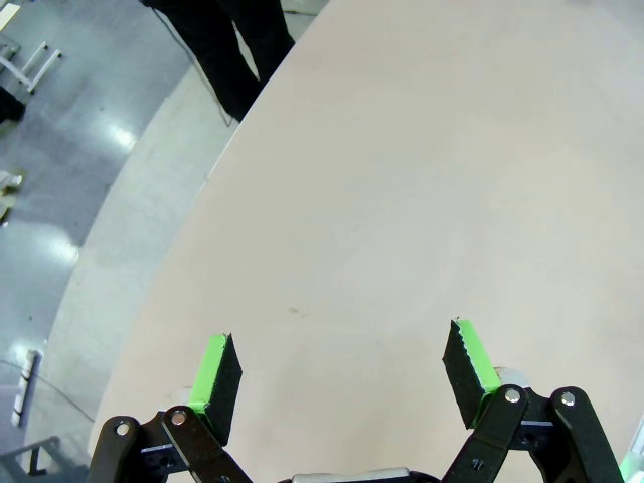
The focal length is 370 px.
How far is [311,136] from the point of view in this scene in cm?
42.4

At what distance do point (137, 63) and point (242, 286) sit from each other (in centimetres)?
212.5

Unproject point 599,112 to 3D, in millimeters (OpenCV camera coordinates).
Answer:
(368, -179, 361)

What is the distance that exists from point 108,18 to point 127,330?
235.8 centimetres

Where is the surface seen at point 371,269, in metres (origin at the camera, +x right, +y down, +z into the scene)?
(0.051, 0.023, 0.372)

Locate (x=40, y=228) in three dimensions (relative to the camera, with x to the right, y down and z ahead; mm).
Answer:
(-1653, -105, 1694)

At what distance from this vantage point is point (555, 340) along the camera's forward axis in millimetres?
315

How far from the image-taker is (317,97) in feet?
1.435

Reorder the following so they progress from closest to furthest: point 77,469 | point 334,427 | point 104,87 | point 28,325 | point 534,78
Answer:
point 334,427
point 534,78
point 77,469
point 28,325
point 104,87

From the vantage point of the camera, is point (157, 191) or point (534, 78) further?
point (157, 191)

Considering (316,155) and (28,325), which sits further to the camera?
(28,325)

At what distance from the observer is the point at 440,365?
1.099 ft

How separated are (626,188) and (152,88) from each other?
209.2 centimetres

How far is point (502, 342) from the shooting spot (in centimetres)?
32.8

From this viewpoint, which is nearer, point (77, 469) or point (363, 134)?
point (363, 134)

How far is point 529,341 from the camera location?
32.2 cm

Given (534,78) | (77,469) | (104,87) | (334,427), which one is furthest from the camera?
(104,87)

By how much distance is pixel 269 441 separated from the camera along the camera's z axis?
345mm

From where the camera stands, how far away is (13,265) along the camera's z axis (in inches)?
66.56

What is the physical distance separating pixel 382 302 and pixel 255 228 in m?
0.163

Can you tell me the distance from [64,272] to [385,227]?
1.851 meters

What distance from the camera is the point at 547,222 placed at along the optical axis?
0.346 m

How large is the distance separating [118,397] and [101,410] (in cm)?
4.0
